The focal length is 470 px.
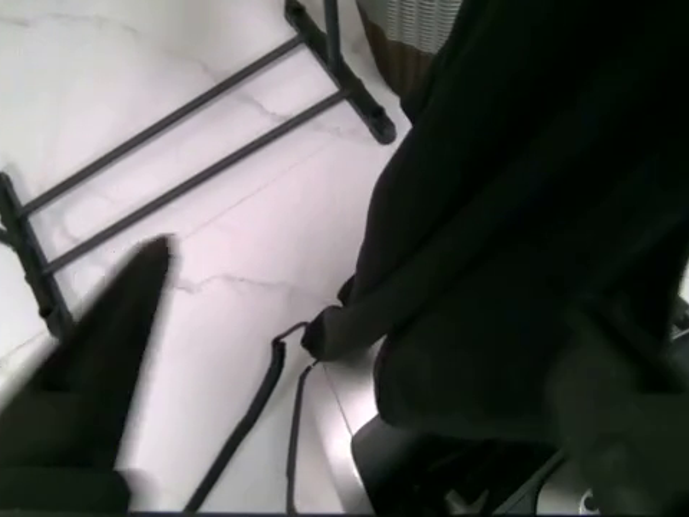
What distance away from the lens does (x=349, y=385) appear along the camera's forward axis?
544mm

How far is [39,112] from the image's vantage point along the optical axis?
963 mm

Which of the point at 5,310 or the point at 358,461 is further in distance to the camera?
the point at 5,310

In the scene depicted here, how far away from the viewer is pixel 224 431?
0.763 meters

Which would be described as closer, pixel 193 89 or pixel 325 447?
pixel 325 447

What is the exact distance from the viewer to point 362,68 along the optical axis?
98.8 cm

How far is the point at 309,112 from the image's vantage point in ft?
3.133

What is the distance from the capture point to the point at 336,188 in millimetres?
907

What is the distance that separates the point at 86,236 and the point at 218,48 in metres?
0.503

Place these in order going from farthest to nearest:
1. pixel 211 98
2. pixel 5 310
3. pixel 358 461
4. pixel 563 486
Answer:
pixel 211 98 > pixel 5 310 > pixel 358 461 > pixel 563 486

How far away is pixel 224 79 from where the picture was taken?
0.985m

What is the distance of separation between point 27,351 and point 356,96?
31.26 inches

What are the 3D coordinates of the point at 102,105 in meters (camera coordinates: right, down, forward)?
(-0.529, -0.336, 0.967)

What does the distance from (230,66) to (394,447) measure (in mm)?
844

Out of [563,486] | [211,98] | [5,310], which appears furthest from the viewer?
[211,98]

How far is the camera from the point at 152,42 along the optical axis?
101.9cm

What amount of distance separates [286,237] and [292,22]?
49.3 centimetres

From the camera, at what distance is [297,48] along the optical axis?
3.313 feet

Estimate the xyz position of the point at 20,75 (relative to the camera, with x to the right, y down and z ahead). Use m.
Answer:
(-0.745, -0.423, 0.994)

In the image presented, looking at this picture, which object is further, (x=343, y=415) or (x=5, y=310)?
(x=5, y=310)

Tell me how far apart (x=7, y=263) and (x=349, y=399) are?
75.7 cm

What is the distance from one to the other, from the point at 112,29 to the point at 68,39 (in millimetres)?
108

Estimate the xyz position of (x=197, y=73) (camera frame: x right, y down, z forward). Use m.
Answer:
(-0.323, -0.405, 0.991)
